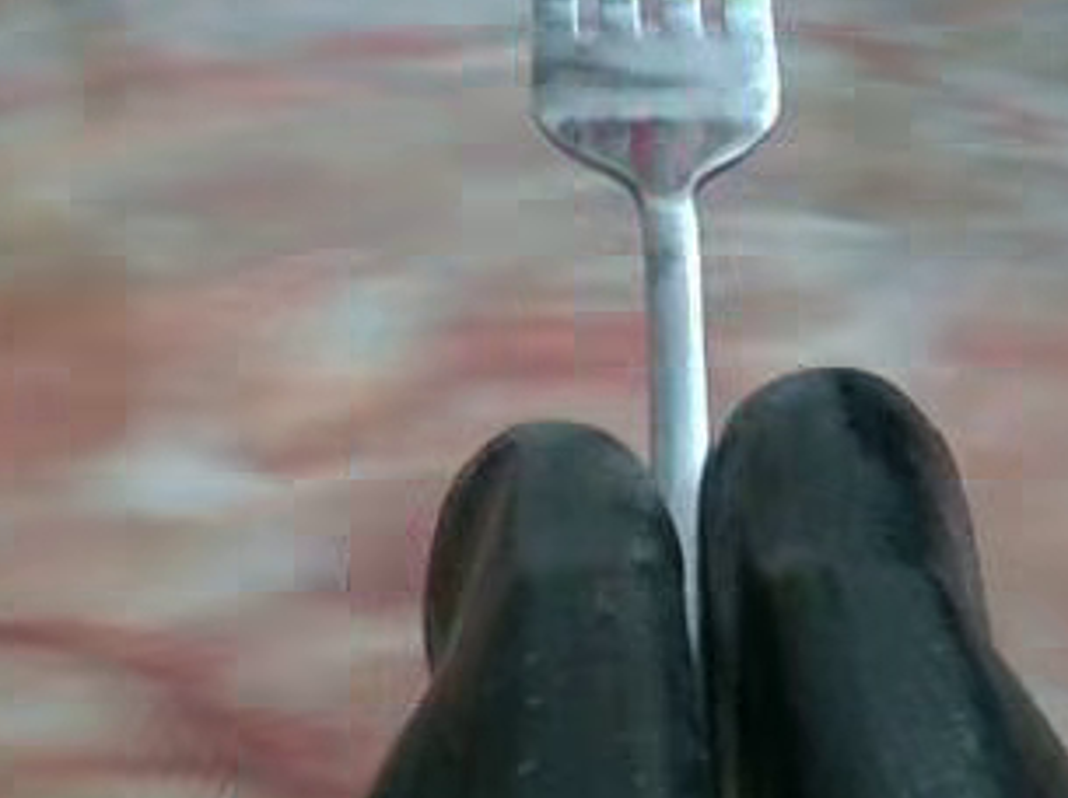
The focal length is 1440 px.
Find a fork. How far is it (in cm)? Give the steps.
Pixel: (656, 36)
Opposite edges: (544, 134), (768, 134)
Span in the image = 768 - 544 = 224 px
Physical span: about 2.0 cm
Distance from the camera = focal length * physical span / span in the image = 1440 * 2.0 / 224 = 12.9 cm
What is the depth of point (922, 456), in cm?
9.2
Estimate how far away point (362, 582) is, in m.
0.262
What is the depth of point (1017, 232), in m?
0.382
